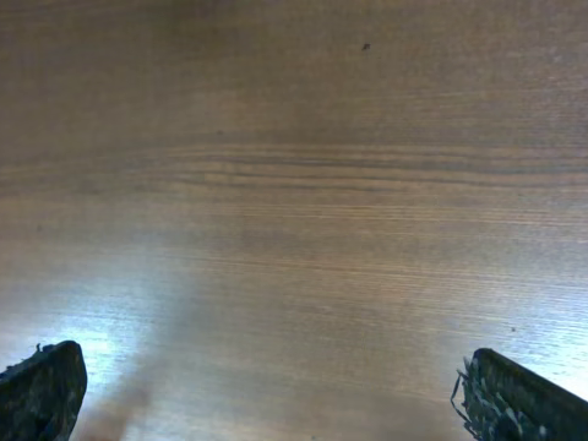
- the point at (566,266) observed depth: 29.7 cm
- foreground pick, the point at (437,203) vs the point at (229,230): the point at (437,203)
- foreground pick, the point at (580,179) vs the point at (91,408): the point at (580,179)
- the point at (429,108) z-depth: 30.6 cm
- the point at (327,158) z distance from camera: 33.1 cm
